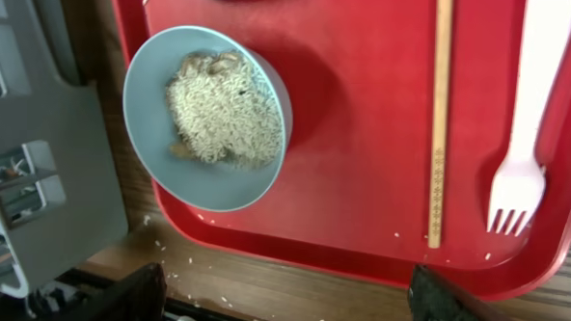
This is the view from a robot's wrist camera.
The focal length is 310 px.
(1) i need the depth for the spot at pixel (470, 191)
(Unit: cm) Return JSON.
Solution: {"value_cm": 19.9}
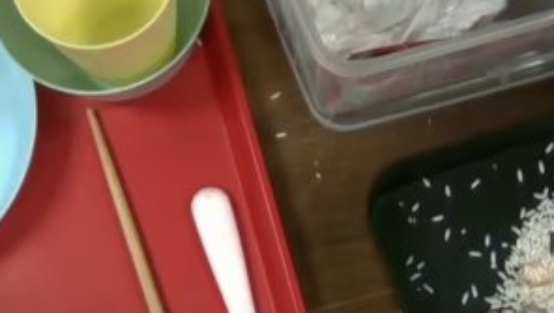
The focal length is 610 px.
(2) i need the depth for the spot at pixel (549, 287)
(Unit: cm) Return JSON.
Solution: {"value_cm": 33.6}
